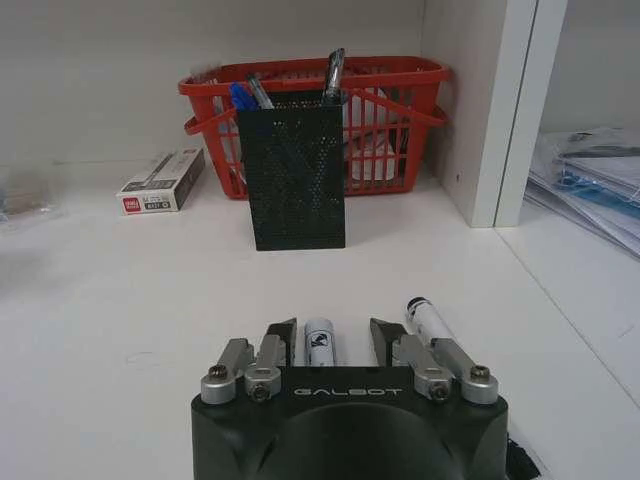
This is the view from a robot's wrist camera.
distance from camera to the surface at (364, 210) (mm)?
About 368 millimeters

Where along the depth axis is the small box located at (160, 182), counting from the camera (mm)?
About 399 millimeters

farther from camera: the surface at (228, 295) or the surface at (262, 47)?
The surface at (262, 47)

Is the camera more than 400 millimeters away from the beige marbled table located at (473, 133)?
Not visible

